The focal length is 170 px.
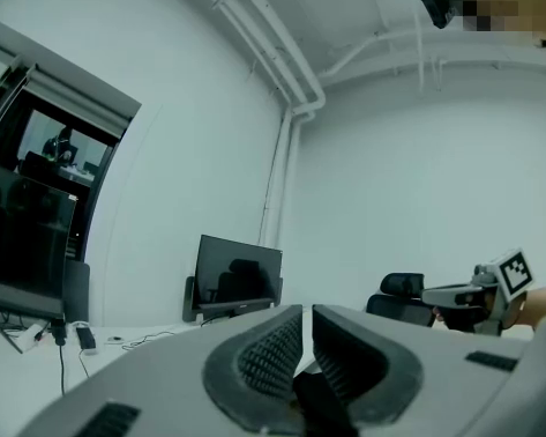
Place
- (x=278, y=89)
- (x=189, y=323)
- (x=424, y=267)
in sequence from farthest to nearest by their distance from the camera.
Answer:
(x=278, y=89) → (x=424, y=267) → (x=189, y=323)

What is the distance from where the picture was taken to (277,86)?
4.920 feet

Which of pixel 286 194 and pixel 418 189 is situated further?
pixel 286 194

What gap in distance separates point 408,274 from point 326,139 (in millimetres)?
1506

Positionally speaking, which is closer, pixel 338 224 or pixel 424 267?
pixel 424 267

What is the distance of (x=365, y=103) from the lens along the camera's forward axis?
1554 mm

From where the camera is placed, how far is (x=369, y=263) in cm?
119.4

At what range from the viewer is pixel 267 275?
43.97 inches

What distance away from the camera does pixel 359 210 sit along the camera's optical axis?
1333 mm

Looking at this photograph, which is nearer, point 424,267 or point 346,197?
point 424,267

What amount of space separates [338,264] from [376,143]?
116.7 cm

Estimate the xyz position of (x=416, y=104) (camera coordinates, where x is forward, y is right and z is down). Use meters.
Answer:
(1.211, 1.405, -1.177)

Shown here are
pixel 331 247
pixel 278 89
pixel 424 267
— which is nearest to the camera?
pixel 424 267

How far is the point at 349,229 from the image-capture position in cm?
135.0

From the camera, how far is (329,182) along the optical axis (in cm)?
155.9

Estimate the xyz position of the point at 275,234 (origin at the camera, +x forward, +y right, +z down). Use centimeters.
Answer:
(154.9, 1.9, 13.8)

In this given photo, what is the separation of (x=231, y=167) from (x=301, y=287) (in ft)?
3.737

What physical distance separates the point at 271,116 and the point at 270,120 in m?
0.063

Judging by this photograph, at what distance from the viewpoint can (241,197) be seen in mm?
1313

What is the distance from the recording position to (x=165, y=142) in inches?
34.23

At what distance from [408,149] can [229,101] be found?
61.15 inches

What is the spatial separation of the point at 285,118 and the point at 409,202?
144.9 cm

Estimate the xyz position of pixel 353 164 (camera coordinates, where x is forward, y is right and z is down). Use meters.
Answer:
(1.461, 0.738, -0.504)
